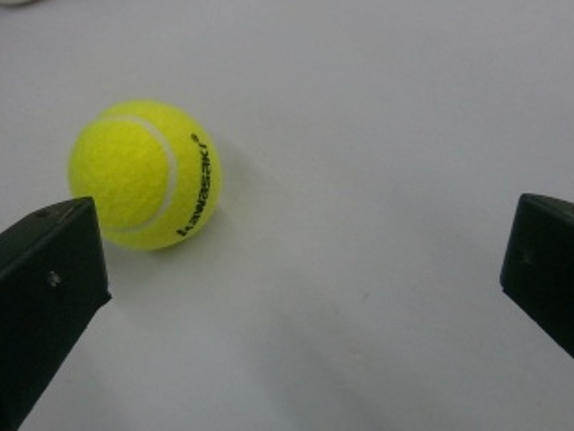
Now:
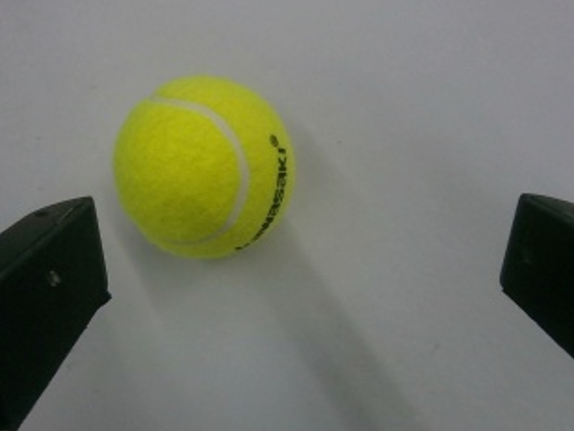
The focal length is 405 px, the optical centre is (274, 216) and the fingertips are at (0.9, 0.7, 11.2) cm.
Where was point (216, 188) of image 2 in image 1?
[150, 174]
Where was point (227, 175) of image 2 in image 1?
[157, 163]
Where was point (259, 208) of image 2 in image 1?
[189, 190]
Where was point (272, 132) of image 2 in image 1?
[192, 132]
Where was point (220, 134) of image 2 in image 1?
[148, 134]
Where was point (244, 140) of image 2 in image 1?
[168, 136]
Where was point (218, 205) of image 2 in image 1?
[153, 187]
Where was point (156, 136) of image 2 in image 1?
[99, 142]
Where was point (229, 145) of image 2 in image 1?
[156, 141]
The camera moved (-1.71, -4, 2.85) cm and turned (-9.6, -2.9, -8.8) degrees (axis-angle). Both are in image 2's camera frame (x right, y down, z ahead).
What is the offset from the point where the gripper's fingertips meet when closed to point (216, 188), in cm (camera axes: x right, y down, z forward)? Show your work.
In image 1: (150, 174)
Lens distortion: small
With the camera's turn undone = (150, 174) rotated by (9.6, 2.9, 8.8) degrees = (181, 87)
Parallax in y = 87 - 188 = -101 px
Pixels from centre = 87 - 216 = -129 px
Depth = (focal length · move down - pixels from centre · move ahead) / parallax = (405 · (-4) - (-129) · 2.85) / (-101) = (-1620 - (-367.65)) / (-101) = -1252.35 / (-101) = 12.4 cm
Right of the camera = (x - centre x) · depth / focal length = (216 - 274) · 12.4 / 405 = -1.8 cm
Down from the camera = (y - centre y) · depth / focal length = (188 - 216) · 12.4 / 405 = -0.9 cm
Offset = (right, down, depth) - fingertips = (-1.8, -0.9, 12.4) - (0.9, 0.7, 11.2) = (-2.7, -1.6, 1.2) cm
Would closing now pinch that exact spot? no
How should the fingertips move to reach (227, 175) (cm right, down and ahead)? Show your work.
In image 1: (157, 163)
Lens distortion: small
With the camera's turn undone = (157, 163) rotated by (9.6, 2.9, 8.8) degrees = (190, 77)
Parallax in y = 77 - 175 = -98 px
Pixels from centre = 77 - 216 = -139 px
Depth = (focal length · move down - pixels from centre · move ahead) / parallax = (405 · (-4) - (-139) · 2.85) / (-98) = (-1620 - (-396.15)) / (-98) = -1223.85 / (-98) = 12.5 cm
Right of the camera = (x - centre x) · depth / focal length = (227 - 274) · 12.5 / 405 = -1.5 cm
Down from the camera = (y - centre y) · depth / focal length = (175 - 216) · 12.5 / 405 = -1.3 cm
Offset = (right, down, depth) - fingertips = (-1.5, -1.3, 12.5) - (0.9, 0.7, 11.2) = (-2.4, -2.0, 1.3) cm
Would closing now pinch that exact spot? no
